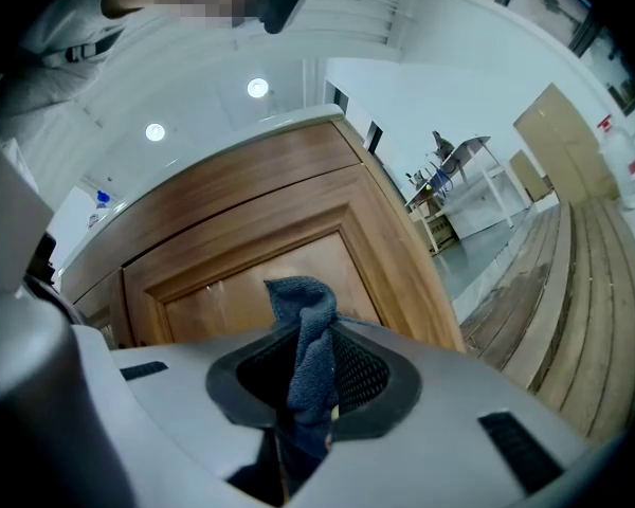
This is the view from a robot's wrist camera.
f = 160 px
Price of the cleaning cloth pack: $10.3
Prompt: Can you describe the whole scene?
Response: The view is strongly curved by a wide-angle lens, with a pale gripper and a dark cloth at the bottom and a wooden cabinet behind them. On the right are slatted wooden boards, a leaning brown panel and a table with things on it. Round lights shine from the ceiling, and part of a person can be seen at the top left.

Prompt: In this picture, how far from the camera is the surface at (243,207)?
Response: about 4.9 inches

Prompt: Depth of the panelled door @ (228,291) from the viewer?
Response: about 4.5 inches

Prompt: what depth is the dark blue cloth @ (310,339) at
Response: about 3.6 inches

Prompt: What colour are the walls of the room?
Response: The walls are white.

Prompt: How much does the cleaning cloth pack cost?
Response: $10.3

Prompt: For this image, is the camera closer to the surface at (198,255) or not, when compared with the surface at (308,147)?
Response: yes

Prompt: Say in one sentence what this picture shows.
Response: A wide-angle camera view shows a gripper with a cloth in front of a wooden cabinet, inside a bright room.

